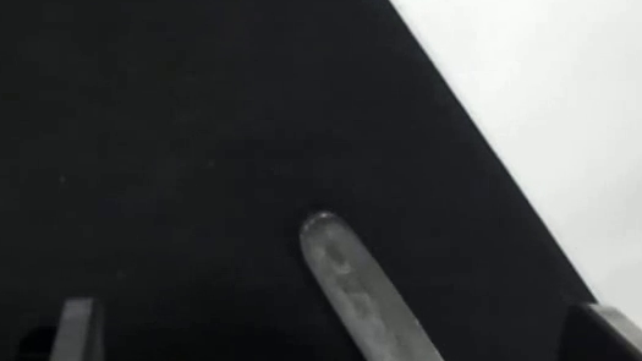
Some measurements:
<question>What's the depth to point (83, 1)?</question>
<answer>0.179 m</answer>
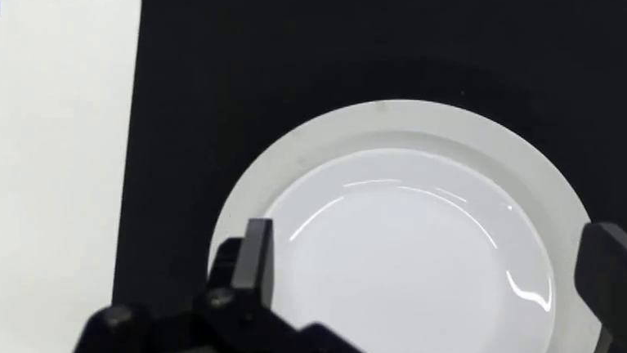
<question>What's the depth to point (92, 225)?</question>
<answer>0.428 m</answer>
